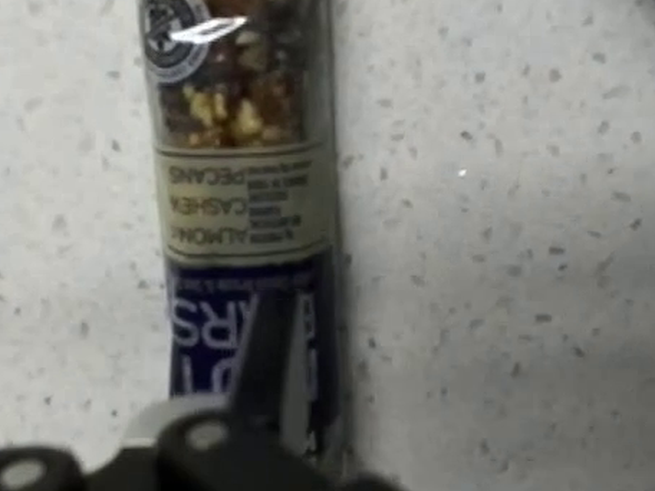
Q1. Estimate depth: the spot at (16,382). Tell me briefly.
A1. Maybe 0.243 m.

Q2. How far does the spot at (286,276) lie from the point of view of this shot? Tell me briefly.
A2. It's about 0.212 m away.

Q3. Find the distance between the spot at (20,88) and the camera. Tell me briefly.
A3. That's 0.222 m.

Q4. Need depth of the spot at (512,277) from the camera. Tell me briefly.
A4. 0.228 m, roughly.

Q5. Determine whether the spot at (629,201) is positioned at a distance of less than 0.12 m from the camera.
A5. No

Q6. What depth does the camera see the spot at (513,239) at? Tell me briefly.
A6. About 0.225 m from the camera.

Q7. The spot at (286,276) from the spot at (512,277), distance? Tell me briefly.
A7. About 0.051 m apart.

